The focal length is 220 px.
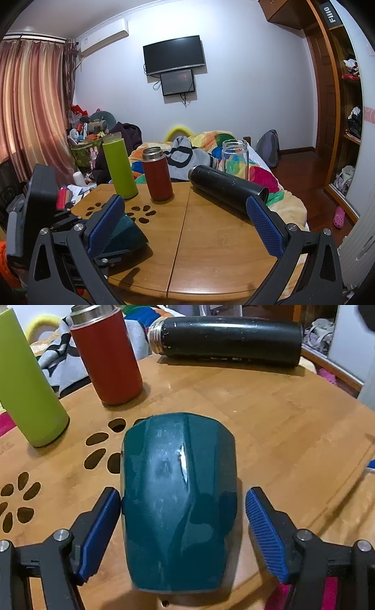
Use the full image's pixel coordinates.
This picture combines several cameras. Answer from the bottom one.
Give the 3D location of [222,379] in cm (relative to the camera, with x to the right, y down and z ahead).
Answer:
(4.4, -9.7, 26.1)

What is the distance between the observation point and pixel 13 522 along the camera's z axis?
0.169m

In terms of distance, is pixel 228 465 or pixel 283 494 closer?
pixel 228 465

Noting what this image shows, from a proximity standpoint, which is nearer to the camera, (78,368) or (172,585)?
(172,585)

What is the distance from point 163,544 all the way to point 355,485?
0.172m

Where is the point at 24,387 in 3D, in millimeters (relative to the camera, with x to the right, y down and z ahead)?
(-172, -69, 178)

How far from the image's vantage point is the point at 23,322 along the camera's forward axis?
1.032 meters

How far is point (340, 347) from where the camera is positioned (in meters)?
1.030

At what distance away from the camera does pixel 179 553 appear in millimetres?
93

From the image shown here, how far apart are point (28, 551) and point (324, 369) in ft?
5.370

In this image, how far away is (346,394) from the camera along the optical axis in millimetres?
222

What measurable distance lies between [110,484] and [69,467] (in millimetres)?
58

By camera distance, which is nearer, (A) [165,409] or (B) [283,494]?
(B) [283,494]

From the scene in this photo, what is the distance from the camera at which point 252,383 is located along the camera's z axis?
0.820 feet

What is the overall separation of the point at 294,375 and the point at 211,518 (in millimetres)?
240

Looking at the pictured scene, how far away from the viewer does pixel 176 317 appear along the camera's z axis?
0.266 m

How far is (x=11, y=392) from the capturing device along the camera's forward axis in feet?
0.562

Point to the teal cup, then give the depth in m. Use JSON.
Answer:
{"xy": [179, 508], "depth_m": 0.097}
